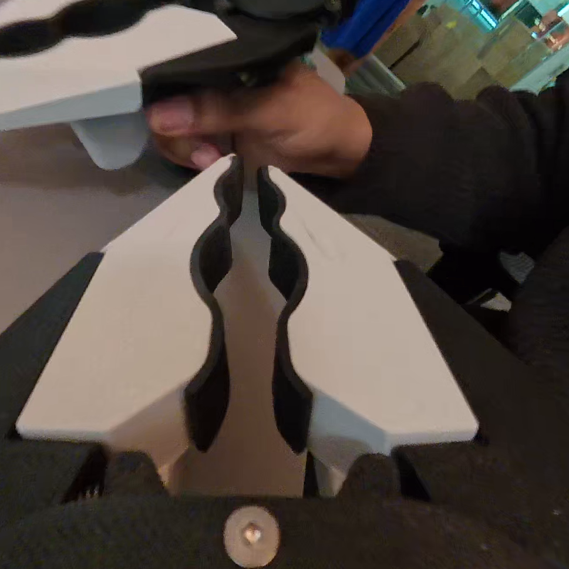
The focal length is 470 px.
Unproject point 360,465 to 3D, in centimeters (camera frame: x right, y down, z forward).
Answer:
(0.9, 2.2, 6.4)

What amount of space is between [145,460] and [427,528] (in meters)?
0.034

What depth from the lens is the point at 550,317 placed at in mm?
263

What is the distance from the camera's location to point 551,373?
0.798 feet

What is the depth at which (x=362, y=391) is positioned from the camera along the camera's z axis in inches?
2.89

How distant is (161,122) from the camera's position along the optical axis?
0.174 meters

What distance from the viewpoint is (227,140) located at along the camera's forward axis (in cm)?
22.6

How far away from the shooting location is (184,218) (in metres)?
0.105

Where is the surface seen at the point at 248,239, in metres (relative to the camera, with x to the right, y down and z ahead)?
(-0.023, -0.029, 0.280)

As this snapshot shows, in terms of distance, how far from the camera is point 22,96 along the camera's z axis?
0.426 feet

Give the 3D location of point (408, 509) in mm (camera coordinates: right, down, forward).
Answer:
(13, 24, 58)

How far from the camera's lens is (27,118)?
5.30 inches

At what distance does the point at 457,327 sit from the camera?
84mm
